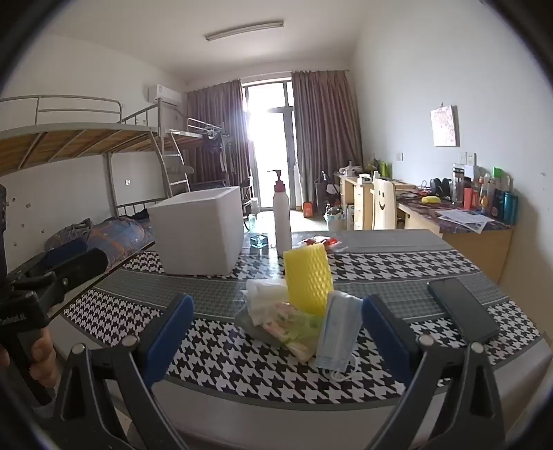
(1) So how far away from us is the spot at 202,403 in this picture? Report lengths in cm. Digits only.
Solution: 16
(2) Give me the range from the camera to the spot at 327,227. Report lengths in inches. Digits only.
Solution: 117
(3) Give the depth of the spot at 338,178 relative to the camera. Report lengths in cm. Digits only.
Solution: 333
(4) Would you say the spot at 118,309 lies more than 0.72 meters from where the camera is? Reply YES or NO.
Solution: NO
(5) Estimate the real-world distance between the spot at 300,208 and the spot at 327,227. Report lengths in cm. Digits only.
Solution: 123
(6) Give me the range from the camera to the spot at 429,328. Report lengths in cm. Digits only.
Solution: 22
